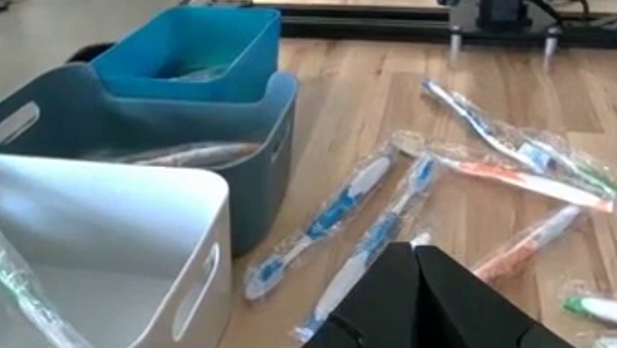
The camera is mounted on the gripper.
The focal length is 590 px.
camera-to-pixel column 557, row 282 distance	34.9 cm
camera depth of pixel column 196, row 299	28.7 cm
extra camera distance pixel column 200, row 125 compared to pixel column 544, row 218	7.6 cm
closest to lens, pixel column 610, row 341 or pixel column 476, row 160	pixel column 610, row 341
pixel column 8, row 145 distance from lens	42.9 cm
